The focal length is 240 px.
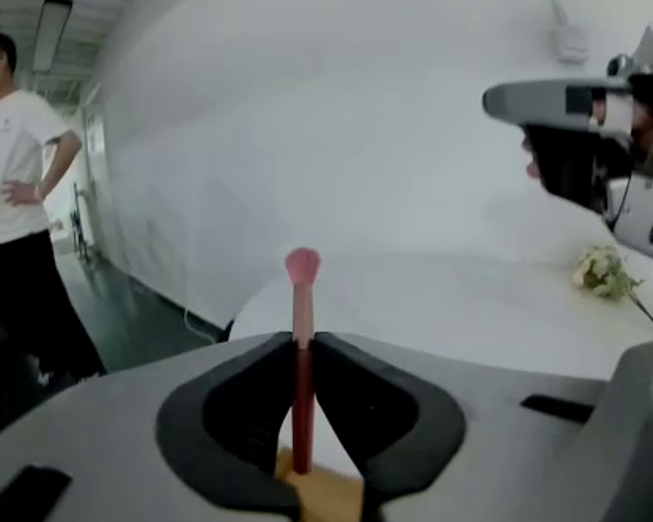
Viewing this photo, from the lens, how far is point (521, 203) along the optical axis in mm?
517

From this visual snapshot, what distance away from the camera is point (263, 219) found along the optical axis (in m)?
0.916

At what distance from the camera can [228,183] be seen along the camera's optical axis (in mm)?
940

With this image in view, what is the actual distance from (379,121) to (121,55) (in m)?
2.233

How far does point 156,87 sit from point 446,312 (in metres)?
1.743

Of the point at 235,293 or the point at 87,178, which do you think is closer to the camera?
the point at 235,293

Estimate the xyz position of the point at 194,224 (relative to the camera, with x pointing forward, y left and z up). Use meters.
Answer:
(1.155, 0.712, 0.184)

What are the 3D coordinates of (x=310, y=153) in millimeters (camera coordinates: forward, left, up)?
(727, 48, 354)

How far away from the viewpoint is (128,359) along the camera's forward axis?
118.3 cm

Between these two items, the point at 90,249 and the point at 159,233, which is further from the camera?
the point at 90,249

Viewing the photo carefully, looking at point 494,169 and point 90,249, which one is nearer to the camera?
point 494,169

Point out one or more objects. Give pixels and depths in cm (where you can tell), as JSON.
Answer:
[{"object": "thin makeup stick", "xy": [301, 368], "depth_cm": 10.7}, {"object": "person", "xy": [10, 194]}]

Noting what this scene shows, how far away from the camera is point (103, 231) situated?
2.207 metres

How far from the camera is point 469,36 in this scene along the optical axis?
1.333 ft

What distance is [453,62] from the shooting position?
0.453 meters

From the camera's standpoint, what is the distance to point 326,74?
60.2 centimetres

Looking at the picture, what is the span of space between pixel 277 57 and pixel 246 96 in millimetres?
201

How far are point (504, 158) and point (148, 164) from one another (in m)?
1.813
